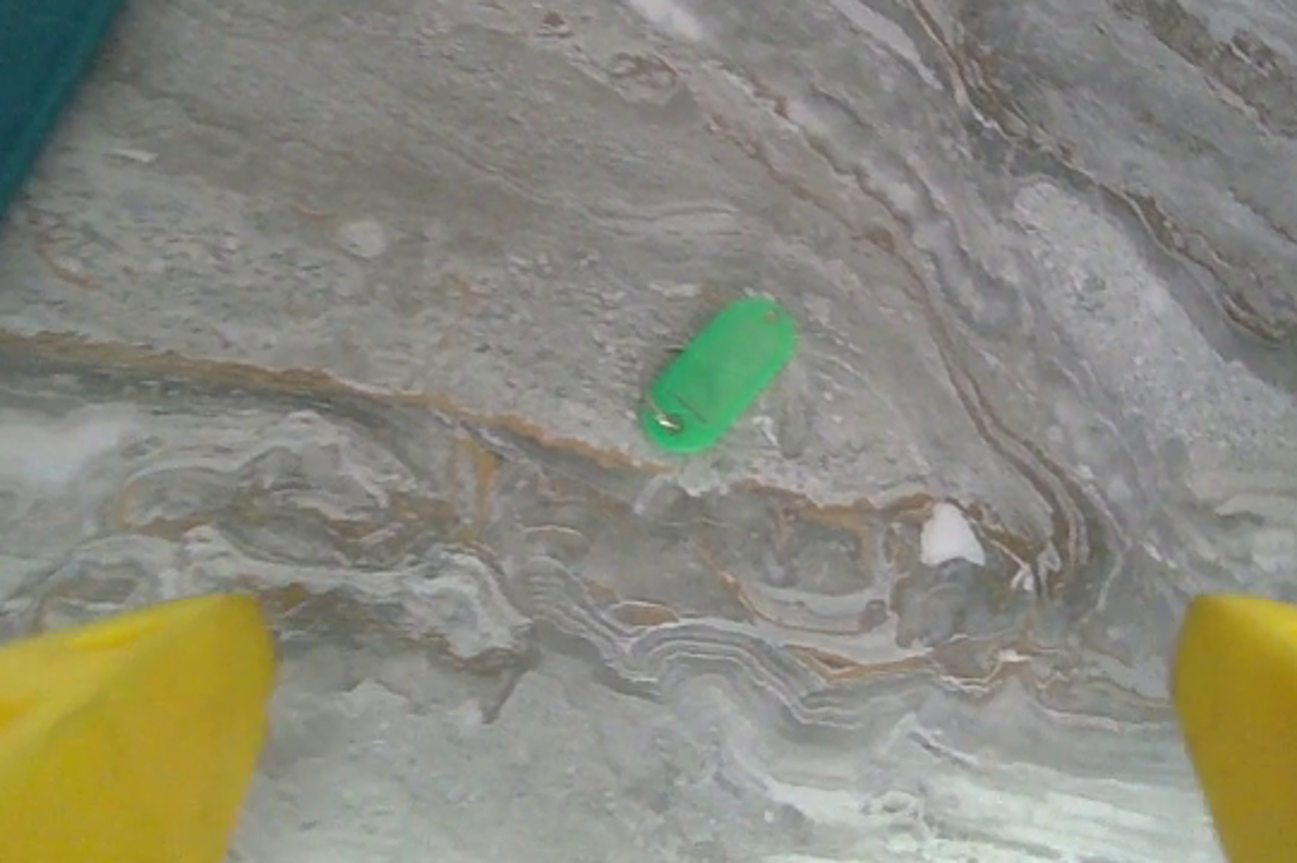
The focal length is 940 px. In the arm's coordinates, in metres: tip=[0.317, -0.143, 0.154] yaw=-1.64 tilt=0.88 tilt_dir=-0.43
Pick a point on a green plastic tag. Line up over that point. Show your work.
Green plastic tag: at (739, 351)
Going straight down, the gripper lands at: (479, 649)
Gap right in the image ≈ 0.063 m
Gap up in the image ≈ 0.078 m
Image right, in the arm's axes = (cos(yaw), sin(yaw)) = (cos(-1.64), sin(-1.64)) = (-0.069, -0.998)
Image up, in the arm's axes = (-sin(yaw), cos(yaw)) = (0.998, -0.069)
Move = gap right * image right + gap up * image up = 0.063 * (-0.069, -0.998) + 0.078 * (0.998, -0.069) = (0.073, -0.068) m
Target = tip + move = (0.317, -0.143) + (0.073, -0.068) = (0.390, -0.211) m
Length of the move = sqrt(0.073^2 + (-0.068)^2) = 0.100 m
Lined up before the move (within 0.02 m)? 0.100 >= 0.02, so no
